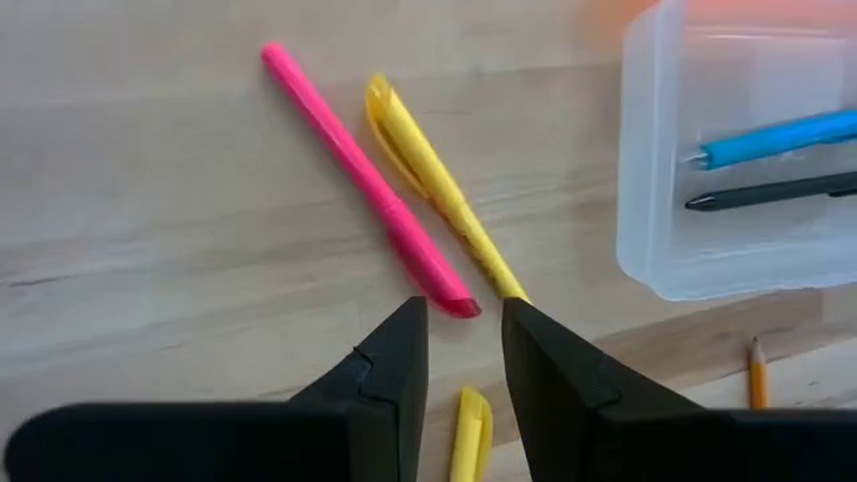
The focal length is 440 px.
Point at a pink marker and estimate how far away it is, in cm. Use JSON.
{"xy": [435, 276], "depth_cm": 19.1}
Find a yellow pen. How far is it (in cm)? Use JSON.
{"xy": [399, 135], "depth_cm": 17.9}
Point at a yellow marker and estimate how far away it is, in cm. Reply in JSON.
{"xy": [474, 433], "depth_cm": 20.6}
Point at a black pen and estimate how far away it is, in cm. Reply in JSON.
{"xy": [837, 185], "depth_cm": 24.7}
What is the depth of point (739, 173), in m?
0.24
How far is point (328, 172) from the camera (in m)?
0.18
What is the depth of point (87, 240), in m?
0.16
